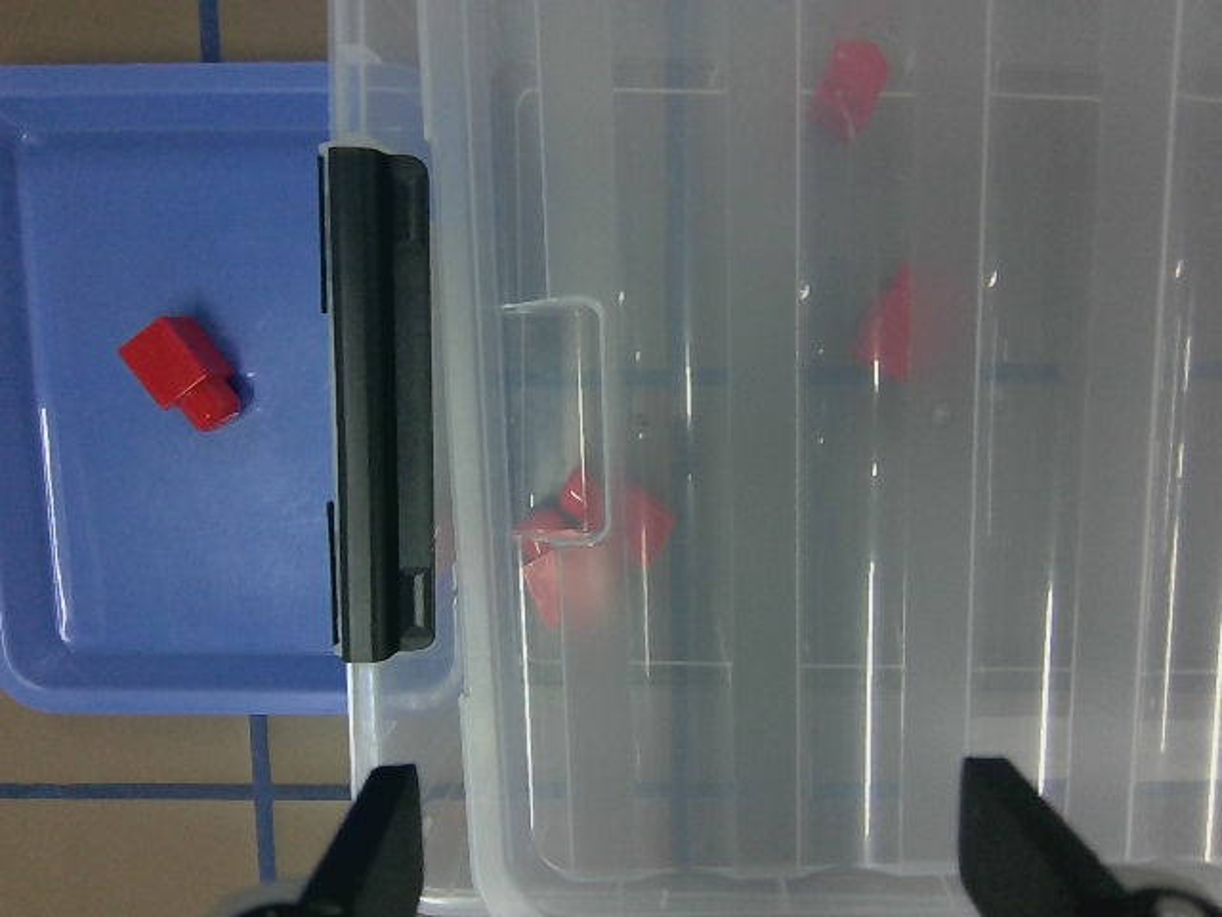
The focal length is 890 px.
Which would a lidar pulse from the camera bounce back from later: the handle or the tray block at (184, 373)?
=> the tray block
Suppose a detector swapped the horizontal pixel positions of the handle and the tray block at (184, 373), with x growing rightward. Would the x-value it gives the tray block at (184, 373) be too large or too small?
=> too large
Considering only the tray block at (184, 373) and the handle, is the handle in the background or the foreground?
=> the foreground
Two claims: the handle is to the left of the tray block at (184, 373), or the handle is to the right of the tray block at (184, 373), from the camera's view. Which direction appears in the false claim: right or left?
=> left
